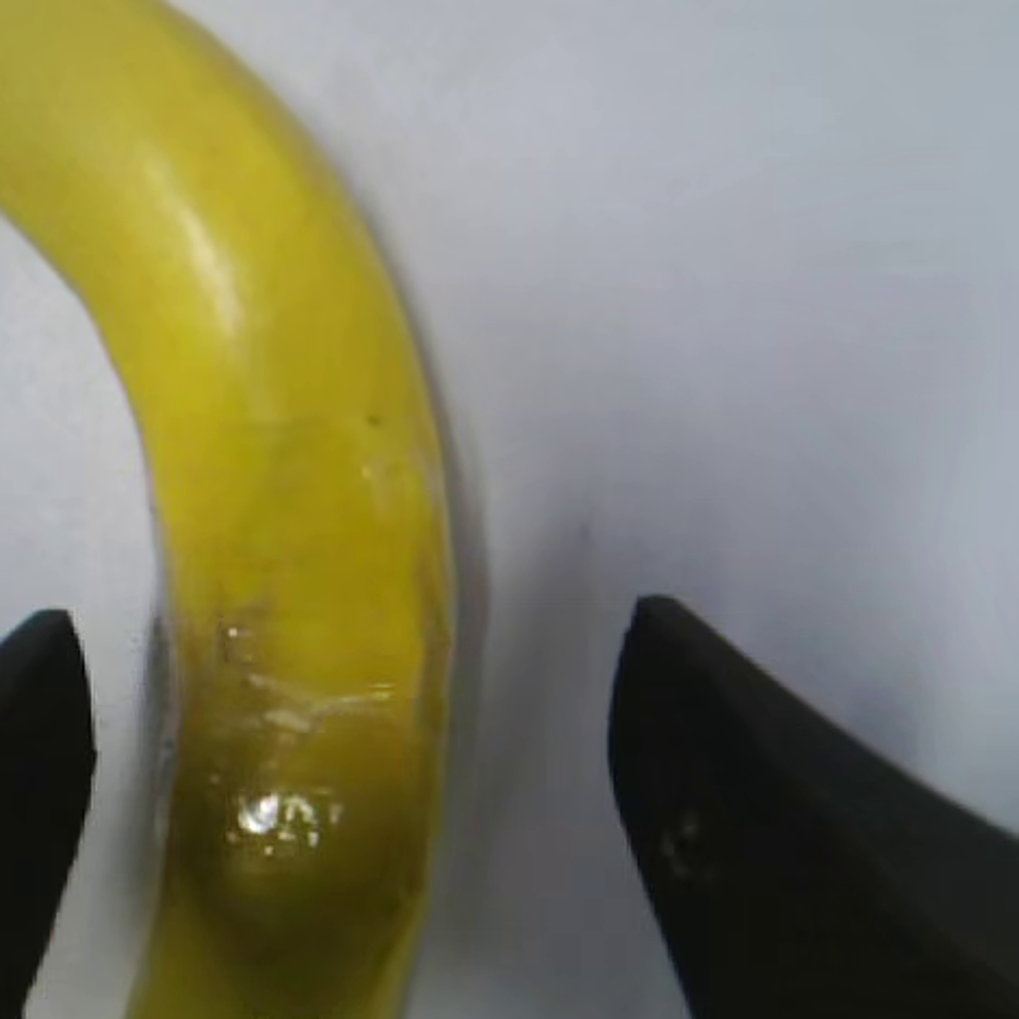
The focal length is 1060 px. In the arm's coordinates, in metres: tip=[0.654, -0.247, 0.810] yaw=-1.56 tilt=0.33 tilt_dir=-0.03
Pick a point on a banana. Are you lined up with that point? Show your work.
Banana: at (289, 491)
Going straight down, the gripper lands at: (356, 697)
Error right in the picture ≈ -0.008 m
Error up in the picture ≈ 0.024 m
Picture right, in the arm's axes = (cos(yaw), sin(yaw)) = (cos(-1.56), sin(-1.56)) = (0.011, -1.000)
Picture up, in the arm's axes = (-sin(yaw), cos(yaw)) = (1.000, 0.011)
Move = error right × picture right + error up × picture up = -0.008 × (0.011, -1.000) + 0.024 × (1.000, 0.011) = (0.024, 0.008) m
New position = tip + move = (0.654, -0.247) + (0.024, 0.008) = (0.678, -0.239) m
Distance to move = √(0.024² + 0.008²) = 0.025 m
Lined up (within 0.02 m)? 0.025 ≥ 0.02, so no
